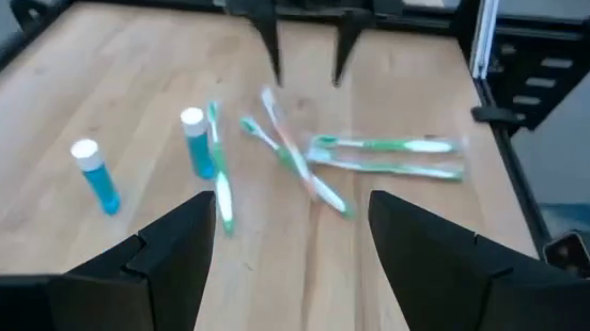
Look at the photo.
what is distance of the toothbrush @ 224,196 to the camera
Answer:
38.5 centimeters
Does the toothbrush @ 224,196 appear on the left or right relative to the tool tip?
Answer:
left
